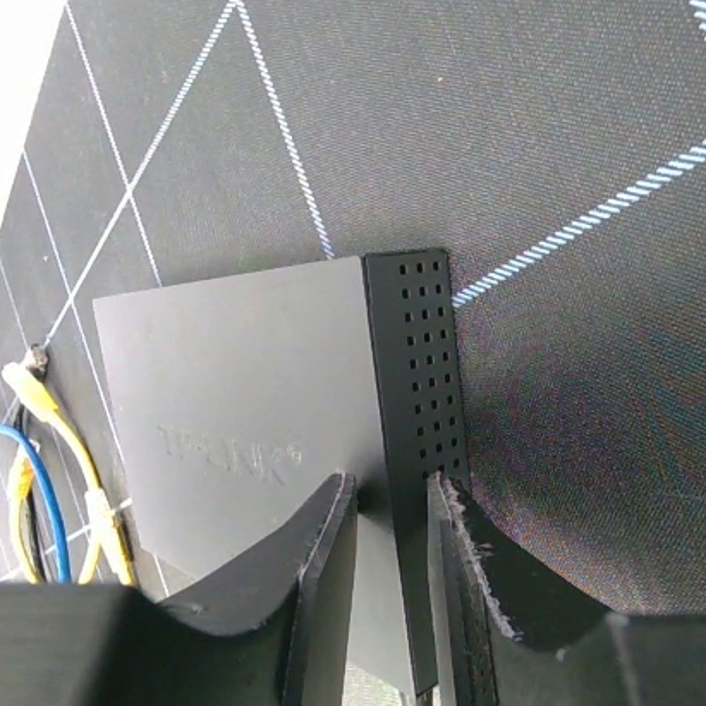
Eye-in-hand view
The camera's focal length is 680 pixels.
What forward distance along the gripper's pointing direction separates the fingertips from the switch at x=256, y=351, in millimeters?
Roughly 38 millimeters.
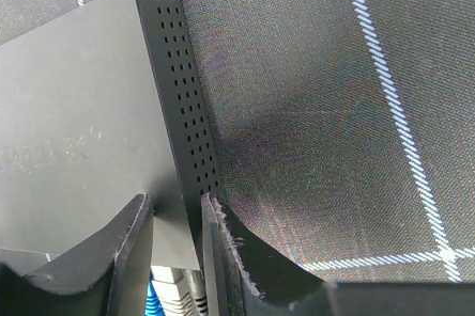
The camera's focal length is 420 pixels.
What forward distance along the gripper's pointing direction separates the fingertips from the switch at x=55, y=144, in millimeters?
Roughly 35 millimeters.
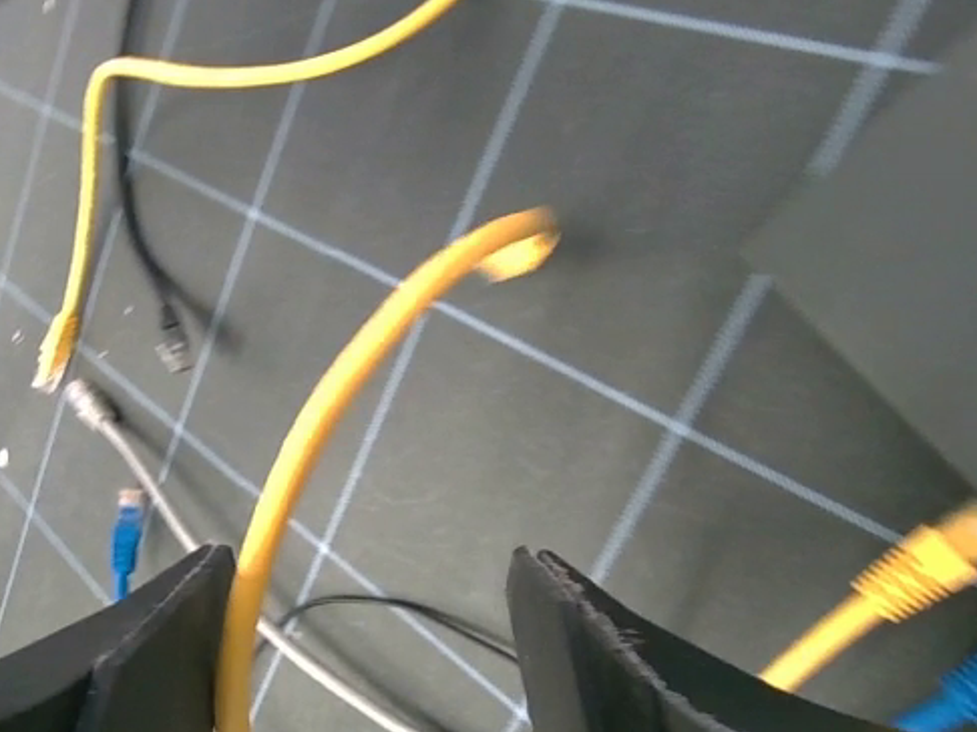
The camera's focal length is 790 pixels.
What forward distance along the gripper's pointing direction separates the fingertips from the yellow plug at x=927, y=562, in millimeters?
Roughly 19 millimeters.
